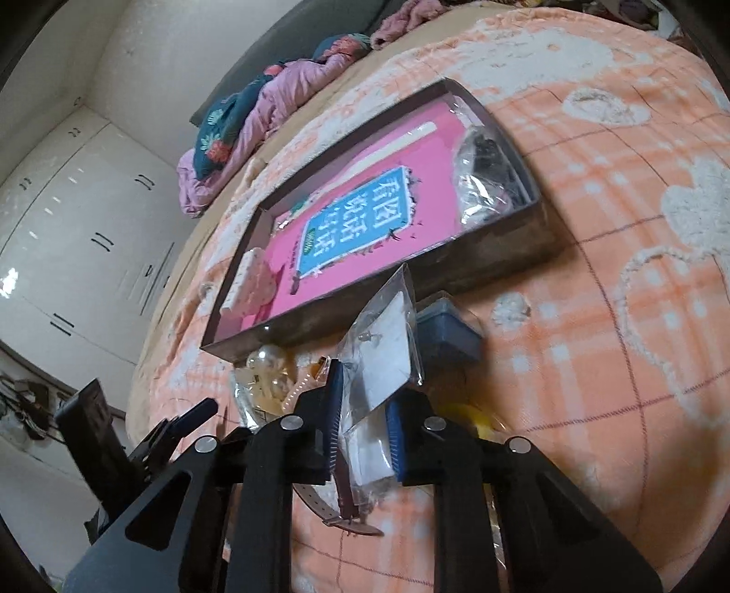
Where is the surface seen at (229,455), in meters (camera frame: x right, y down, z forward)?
(-0.041, 0.048, 0.067)

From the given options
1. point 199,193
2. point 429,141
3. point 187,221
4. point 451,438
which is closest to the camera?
point 451,438

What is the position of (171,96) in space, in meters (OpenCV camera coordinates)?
(-1.723, -1.805, 1.567)

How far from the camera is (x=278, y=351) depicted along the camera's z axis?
20.1 cm

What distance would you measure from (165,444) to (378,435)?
20.0cm

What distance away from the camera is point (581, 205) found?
0.361 feet

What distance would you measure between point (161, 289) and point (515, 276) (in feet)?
8.476

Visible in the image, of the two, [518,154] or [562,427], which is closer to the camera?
[562,427]

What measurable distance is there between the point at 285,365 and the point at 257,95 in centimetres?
161.4

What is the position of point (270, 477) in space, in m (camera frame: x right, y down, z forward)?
(-0.023, 0.044, 0.056)

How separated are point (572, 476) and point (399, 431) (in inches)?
2.98

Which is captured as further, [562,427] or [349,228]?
[349,228]

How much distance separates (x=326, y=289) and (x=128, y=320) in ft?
7.644

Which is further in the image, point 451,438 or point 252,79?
point 252,79

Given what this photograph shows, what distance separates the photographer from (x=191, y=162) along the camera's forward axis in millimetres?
1396

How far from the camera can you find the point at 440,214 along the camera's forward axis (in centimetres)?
17.7

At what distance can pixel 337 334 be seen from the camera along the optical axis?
0.188 meters

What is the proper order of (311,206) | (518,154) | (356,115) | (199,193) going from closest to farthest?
(518,154)
(311,206)
(356,115)
(199,193)

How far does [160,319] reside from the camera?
2.899 feet

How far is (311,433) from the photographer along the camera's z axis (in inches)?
3.00

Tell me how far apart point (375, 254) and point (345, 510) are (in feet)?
0.549

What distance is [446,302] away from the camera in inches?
4.46

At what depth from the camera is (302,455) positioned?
69 mm
